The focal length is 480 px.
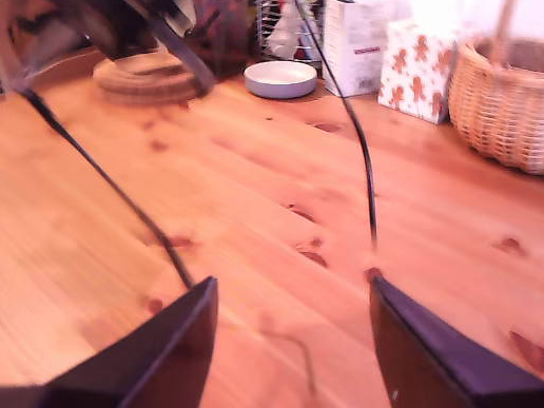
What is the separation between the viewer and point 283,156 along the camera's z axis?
620 mm

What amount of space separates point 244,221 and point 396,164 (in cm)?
22.6

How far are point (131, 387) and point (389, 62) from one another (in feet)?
2.386

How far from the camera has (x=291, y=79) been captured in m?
0.810

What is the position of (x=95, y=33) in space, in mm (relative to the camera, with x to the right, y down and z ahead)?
(-91, -88, 247)

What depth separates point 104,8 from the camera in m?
0.241

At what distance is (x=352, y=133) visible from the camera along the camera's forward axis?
0.683 metres

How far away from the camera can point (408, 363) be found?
0.331ft

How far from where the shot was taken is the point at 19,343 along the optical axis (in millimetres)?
363

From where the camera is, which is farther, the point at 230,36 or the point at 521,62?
the point at 230,36

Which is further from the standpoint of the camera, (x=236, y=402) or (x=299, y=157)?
(x=299, y=157)

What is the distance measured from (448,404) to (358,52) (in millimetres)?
750

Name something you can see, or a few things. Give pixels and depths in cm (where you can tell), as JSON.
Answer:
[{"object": "bare counter", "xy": [69, 252], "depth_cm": 45.4}, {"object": "wicker basket", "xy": [539, 105], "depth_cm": 52.4}, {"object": "glasses", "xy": [370, 190]}]

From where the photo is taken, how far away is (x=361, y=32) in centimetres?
75.2

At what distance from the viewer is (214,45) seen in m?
0.902

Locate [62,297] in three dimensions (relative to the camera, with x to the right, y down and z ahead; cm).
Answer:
(-17.2, 7.7, 40.3)

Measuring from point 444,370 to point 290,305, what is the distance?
1.033 ft

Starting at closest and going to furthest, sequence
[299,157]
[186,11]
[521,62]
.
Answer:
[186,11] < [299,157] < [521,62]
